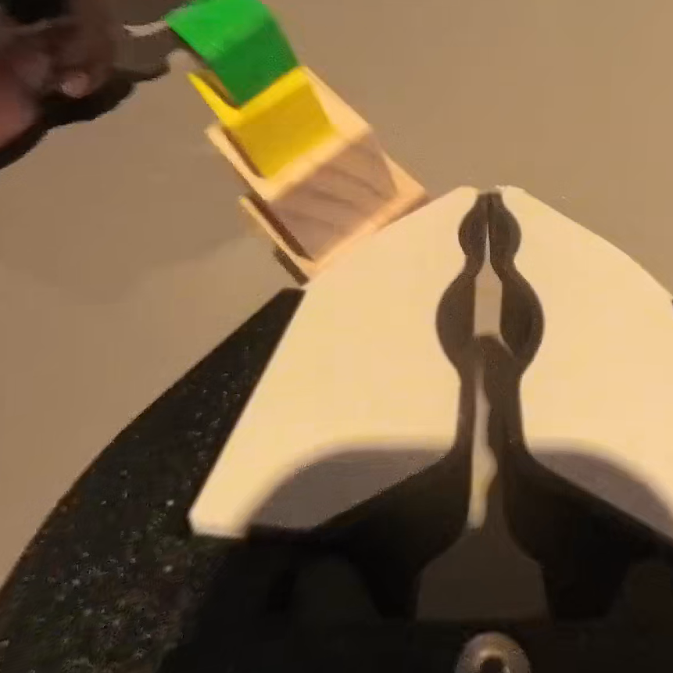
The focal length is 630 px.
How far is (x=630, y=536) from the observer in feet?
0.204

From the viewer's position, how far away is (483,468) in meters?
0.226

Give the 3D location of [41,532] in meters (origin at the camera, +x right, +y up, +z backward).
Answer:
(-0.027, -0.018, -0.074)

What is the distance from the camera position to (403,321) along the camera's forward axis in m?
0.089

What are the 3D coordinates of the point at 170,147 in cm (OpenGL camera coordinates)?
(-7.9, 10.0, -33.9)

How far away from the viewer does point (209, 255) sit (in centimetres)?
30.4

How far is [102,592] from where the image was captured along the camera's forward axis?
0.224 ft

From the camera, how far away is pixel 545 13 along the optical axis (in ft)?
0.954

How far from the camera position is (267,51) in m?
0.163

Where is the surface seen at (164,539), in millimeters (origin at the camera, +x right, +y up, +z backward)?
(-15, -19, -71)

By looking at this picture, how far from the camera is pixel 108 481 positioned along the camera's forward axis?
0.255ft

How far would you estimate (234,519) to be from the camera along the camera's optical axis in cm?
7.1
